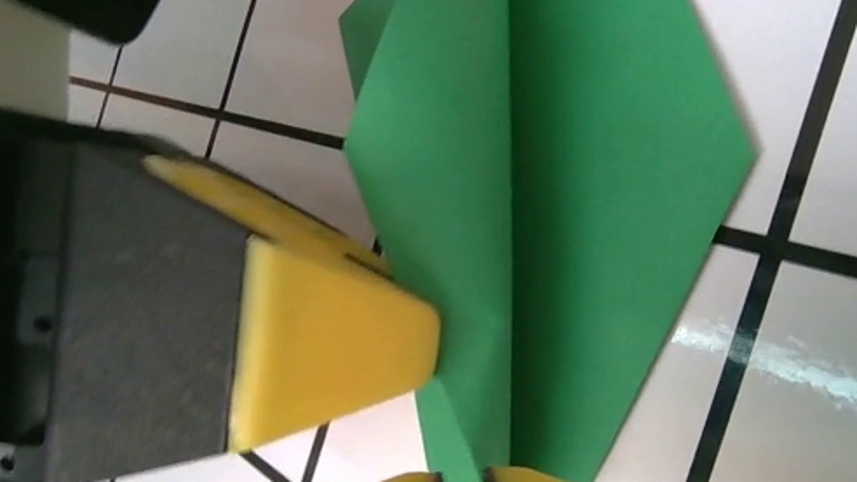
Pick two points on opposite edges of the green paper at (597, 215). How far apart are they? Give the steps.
Real size: about 7.0 cm
Opposite edges: (392, 263), (740, 182)
Size in pixels = sqrt((740 - 392)^2 + (263 - 182)^2) = 357 px
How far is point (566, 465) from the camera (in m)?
0.15
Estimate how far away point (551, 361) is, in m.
0.15
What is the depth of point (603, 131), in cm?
15.4
